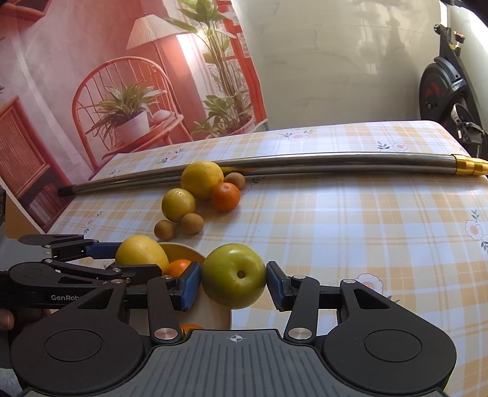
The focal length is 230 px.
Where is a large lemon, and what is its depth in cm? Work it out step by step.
Position in the image: (200, 177)
Edges: (190, 192), (213, 162)
Size in the image = √((213 - 190)² + (192 - 162)²) = 38 px
True size ≈ 5.1 cm
Depth = focal length × true size / size in the image = 230 × 5.1 / 38 = 30.9 cm
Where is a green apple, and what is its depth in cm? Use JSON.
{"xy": [232, 270], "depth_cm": 12.8}
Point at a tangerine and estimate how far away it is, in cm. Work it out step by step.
Position in the image: (226, 194)
Edges: (219, 209), (232, 183)
Size in the image = √((232 - 219)² + (209 - 183)²) = 29 px
True size ≈ 3.7 cm
Depth = focal length × true size / size in the image = 230 × 3.7 / 29 = 29.3 cm
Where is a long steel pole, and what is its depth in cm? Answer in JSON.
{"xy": [368, 162], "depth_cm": 25.6}
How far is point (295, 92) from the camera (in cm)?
116.9
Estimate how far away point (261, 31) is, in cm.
95.3
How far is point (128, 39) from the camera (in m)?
0.58
